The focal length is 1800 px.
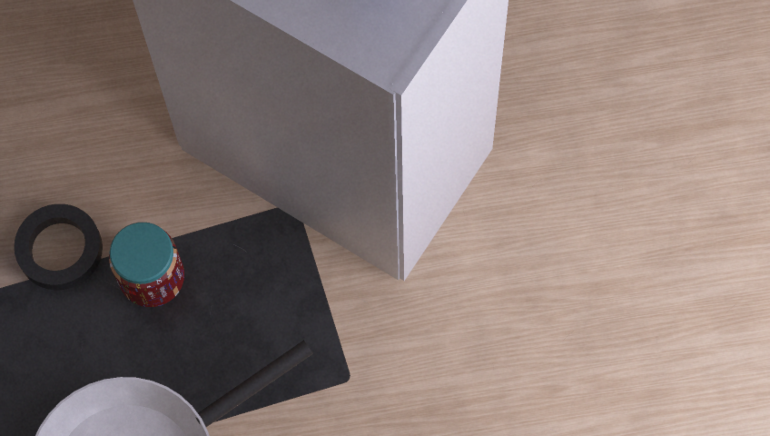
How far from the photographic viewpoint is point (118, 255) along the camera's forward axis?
233.8 centimetres

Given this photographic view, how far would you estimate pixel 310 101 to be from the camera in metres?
2.025

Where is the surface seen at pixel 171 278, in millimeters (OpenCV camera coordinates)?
(-280, 79, 2363)

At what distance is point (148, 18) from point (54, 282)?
1.554 ft

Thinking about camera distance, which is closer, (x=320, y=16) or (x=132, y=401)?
(x=320, y=16)

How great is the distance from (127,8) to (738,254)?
92.6 cm

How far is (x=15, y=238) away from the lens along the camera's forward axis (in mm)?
2437

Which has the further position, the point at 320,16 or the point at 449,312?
the point at 449,312

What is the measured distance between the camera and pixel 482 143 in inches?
94.97

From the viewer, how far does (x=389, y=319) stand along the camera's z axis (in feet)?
7.926

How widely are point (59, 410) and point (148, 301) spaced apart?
185 mm

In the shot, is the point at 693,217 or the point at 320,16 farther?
the point at 693,217

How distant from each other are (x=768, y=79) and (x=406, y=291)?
1.953 feet

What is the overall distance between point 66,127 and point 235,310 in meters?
0.362

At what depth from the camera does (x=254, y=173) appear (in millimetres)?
2399

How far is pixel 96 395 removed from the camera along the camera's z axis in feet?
7.730

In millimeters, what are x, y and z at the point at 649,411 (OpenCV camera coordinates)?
(347, 253, 2367)

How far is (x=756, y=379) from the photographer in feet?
7.808

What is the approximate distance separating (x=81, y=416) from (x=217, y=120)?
43.2 centimetres

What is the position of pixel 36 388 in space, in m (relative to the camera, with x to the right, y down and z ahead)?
(-0.461, 0.225, 2.390)

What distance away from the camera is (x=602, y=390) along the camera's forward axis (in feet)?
7.802
